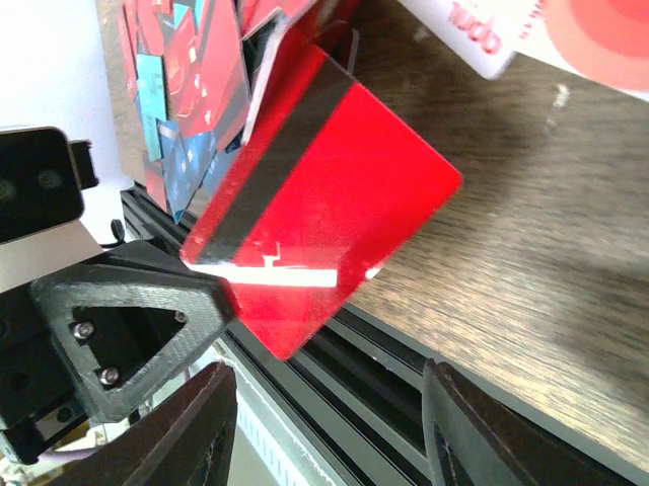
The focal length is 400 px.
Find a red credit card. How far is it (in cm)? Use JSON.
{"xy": [335, 219], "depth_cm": 11.0}
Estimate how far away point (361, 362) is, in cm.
19.4
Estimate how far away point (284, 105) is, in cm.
10.7
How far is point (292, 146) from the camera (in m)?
0.109
